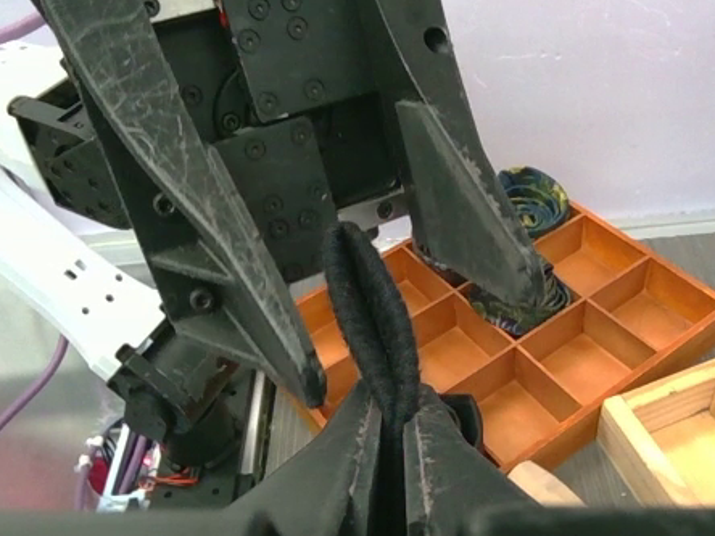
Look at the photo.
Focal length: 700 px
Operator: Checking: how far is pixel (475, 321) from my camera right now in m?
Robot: Looks like 0.619 meters.
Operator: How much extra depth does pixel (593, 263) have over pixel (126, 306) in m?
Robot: About 0.179 meters.
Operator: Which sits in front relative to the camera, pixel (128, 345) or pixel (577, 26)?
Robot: Pretty sure it's pixel (128, 345).
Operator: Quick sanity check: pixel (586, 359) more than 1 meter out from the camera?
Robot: no
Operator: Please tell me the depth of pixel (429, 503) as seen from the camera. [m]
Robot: Depth: 0.079 meters.
